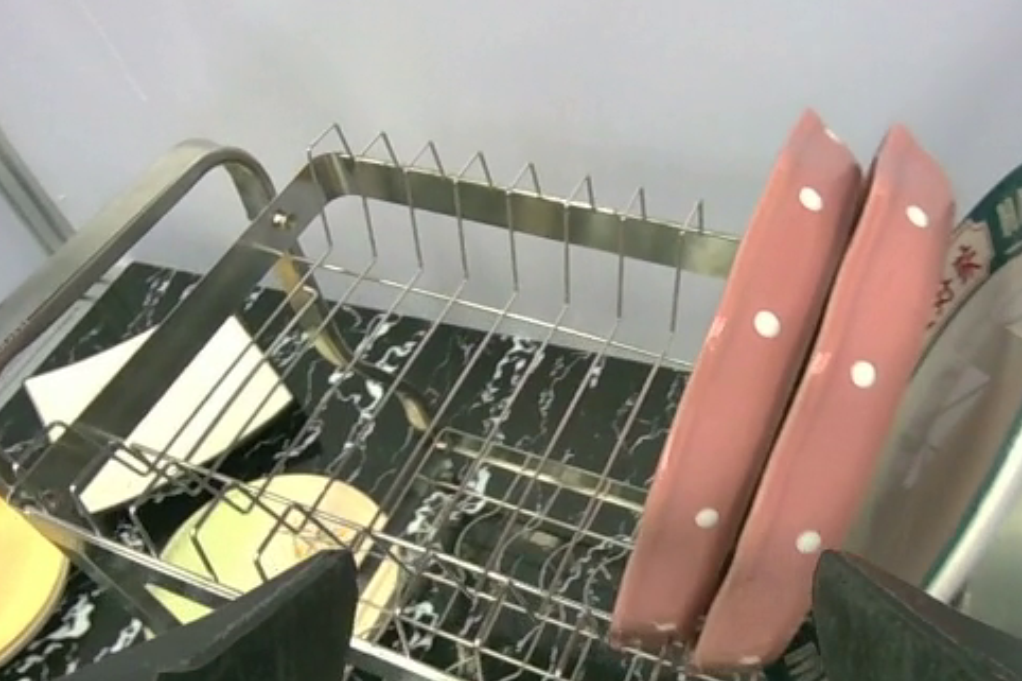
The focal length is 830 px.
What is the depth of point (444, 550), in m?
0.738
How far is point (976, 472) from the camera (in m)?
0.212
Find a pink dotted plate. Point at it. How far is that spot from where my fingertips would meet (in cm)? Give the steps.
Where the fingertips would meet: pixel (581, 569), depth ≈ 14.9 cm
Pink dotted plate: pixel (755, 351), depth ≈ 21.1 cm
Ahead = object depth - fingertip depth = 21.1 - 14.9 = 6.2 cm
Right of the fingertips ≈ 4.3 cm
Down from the fingertips ≈ -4.7 cm
Straight-line distance = √(ahead² + right² + down²) = √(6.2² + 4.3² + (-4.7)²) = 8.9 cm
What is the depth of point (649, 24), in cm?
56.3
